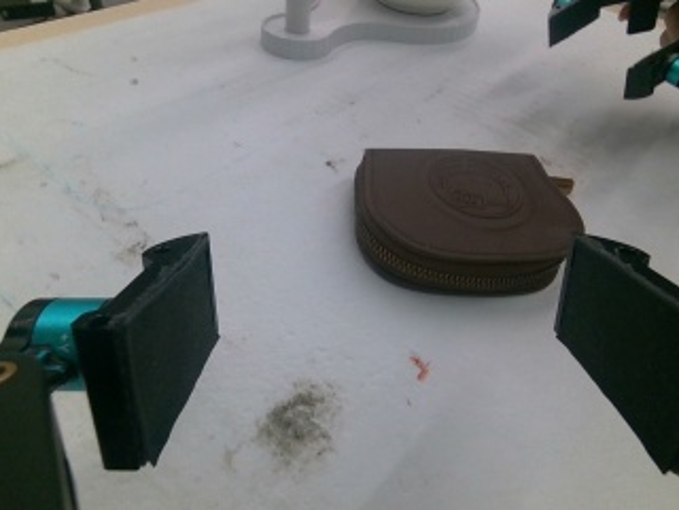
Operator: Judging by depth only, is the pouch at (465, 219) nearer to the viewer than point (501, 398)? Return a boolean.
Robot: false
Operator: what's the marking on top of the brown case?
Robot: there's a round emblem pressed into the top.
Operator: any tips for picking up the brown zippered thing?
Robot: grip it gently by its sides
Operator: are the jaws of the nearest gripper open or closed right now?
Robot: the jaws are open, with a wide gap between them.
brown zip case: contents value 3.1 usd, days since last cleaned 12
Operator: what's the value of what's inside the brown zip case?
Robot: the contents are worth 3.1 usd.
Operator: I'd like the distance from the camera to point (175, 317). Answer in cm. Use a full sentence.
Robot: The range from the camera to point (175, 317) is 8 centimeters.
